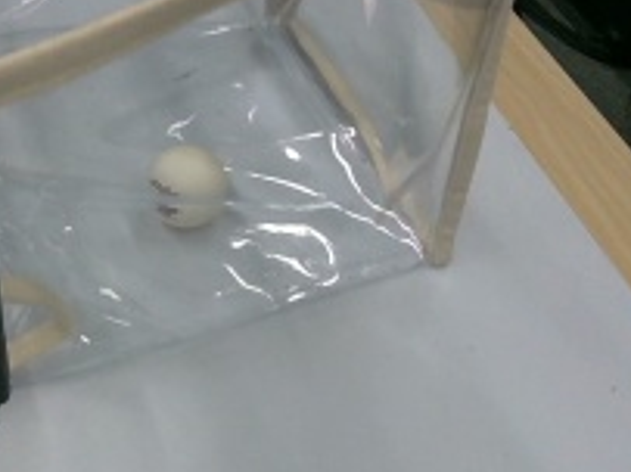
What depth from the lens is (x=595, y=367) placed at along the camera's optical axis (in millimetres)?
345

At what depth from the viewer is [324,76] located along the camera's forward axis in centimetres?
42.0

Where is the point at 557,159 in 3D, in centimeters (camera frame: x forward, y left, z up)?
(44.8, -15.6, 4.9)

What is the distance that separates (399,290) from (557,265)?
95mm

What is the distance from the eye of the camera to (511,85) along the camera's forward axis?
480mm

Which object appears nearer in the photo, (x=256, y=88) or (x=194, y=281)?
(x=194, y=281)

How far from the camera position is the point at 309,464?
289 millimetres

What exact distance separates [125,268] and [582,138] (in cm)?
31.8

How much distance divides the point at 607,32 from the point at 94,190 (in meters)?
1.48

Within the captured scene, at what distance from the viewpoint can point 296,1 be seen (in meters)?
0.42

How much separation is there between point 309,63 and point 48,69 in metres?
0.30

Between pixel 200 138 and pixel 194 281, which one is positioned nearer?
pixel 194 281

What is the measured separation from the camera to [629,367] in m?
0.35

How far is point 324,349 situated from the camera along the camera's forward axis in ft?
1.05

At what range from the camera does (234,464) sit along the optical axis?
0.925 ft

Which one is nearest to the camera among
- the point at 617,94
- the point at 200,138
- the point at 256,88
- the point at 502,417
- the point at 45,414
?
the point at 45,414

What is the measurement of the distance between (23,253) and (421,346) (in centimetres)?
19.6

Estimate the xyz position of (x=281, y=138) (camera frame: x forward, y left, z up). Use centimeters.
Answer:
(38.8, 2.0, 5.6)

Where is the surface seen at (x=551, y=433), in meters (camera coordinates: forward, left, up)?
(0.321, -0.109, -0.091)

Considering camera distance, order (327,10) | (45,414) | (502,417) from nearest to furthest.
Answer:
1. (45,414)
2. (502,417)
3. (327,10)

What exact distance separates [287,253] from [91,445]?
0.430 feet

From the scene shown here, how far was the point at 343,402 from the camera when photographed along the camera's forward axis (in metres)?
0.31
